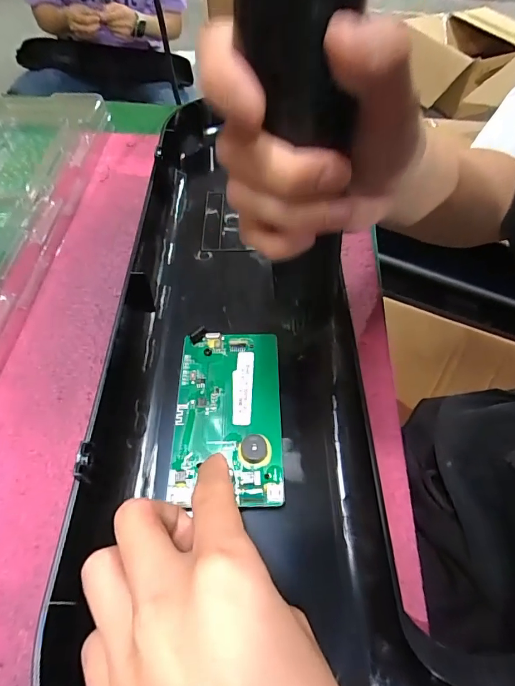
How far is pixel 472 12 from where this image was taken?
197.8 cm

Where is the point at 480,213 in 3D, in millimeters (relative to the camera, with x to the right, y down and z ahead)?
(187, -110, 348)

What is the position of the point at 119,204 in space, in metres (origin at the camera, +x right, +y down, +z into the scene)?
(-0.120, -0.122, 0.362)

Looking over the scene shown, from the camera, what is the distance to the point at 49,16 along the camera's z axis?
49.36 inches

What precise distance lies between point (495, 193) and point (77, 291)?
0.342m

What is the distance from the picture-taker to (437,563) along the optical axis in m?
0.362

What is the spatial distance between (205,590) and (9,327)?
0.227 m

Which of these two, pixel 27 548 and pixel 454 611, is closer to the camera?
pixel 27 548

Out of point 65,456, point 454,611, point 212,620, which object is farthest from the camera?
point 454,611

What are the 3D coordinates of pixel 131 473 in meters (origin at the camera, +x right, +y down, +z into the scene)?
(-0.068, 0.070, 0.233)

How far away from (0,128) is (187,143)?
0.183 metres

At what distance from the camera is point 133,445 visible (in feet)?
0.790

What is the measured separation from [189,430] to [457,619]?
268mm

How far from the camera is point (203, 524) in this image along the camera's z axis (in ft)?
0.532

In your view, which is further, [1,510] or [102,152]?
[102,152]

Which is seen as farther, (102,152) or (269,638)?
(102,152)

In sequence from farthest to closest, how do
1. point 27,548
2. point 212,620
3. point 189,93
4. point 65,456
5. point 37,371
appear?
1. point 189,93
2. point 37,371
3. point 65,456
4. point 27,548
5. point 212,620

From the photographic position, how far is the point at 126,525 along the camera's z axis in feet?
0.555

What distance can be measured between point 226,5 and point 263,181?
72.93 inches

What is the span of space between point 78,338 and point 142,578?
18.0cm

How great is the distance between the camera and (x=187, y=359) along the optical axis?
26.8 cm

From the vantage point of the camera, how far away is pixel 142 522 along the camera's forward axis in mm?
170

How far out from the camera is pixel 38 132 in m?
0.408
